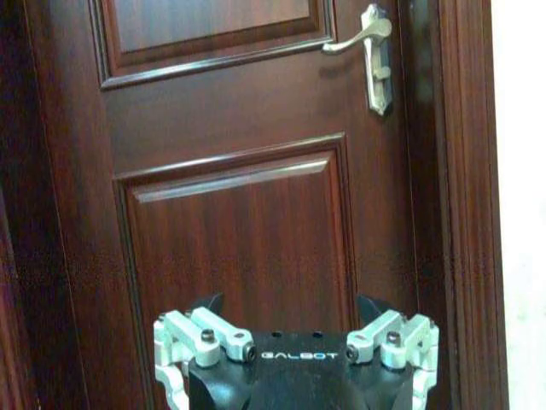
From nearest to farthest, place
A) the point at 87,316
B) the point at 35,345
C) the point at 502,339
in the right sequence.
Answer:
1. the point at 502,339
2. the point at 35,345
3. the point at 87,316

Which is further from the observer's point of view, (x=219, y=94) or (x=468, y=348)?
(x=219, y=94)

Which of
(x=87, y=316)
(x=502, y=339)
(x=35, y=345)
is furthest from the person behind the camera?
(x=87, y=316)

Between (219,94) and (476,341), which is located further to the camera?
(219,94)

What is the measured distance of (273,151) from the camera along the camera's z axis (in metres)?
0.554

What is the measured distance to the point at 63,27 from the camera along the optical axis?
542 mm

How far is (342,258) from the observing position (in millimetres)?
569

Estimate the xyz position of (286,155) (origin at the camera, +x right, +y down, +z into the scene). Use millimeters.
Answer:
(17, -80, 554)

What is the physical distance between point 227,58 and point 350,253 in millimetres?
378

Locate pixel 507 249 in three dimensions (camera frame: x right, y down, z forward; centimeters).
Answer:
(37.6, 5.1, 45.6)

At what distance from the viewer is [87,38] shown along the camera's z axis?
54.3 centimetres

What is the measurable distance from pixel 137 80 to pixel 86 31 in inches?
4.75

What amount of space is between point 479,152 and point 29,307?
0.778 meters

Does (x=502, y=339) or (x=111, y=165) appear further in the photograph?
(x=111, y=165)

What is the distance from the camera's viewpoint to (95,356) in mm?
592

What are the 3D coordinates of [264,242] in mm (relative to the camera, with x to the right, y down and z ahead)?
(-26, 51, 570)

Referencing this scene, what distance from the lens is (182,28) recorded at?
54.0 cm

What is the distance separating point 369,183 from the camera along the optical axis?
55.5cm

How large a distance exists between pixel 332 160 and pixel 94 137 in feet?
1.569

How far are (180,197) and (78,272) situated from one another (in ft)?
0.808

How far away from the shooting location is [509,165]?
445 millimetres

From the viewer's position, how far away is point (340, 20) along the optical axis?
533 millimetres

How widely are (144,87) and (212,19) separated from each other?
16.6 cm
